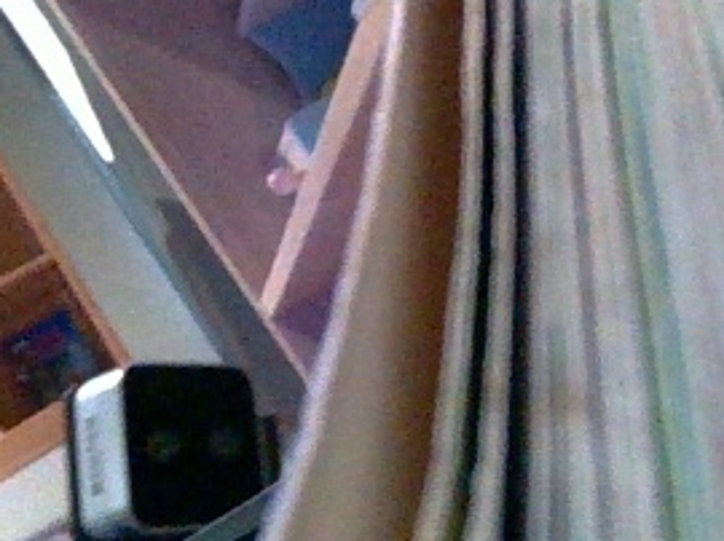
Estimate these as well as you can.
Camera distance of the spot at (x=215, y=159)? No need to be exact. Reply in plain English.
Its depth is about 90 centimetres.
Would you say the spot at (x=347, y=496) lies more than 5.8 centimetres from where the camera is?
Yes.
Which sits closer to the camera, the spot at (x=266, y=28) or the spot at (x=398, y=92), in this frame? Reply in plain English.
That's the spot at (x=398, y=92).
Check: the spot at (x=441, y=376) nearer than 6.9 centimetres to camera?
No.
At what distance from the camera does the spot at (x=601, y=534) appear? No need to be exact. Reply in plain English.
9 centimetres from the camera.
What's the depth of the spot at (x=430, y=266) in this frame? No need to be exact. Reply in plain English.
I'd estimate 10 centimetres.
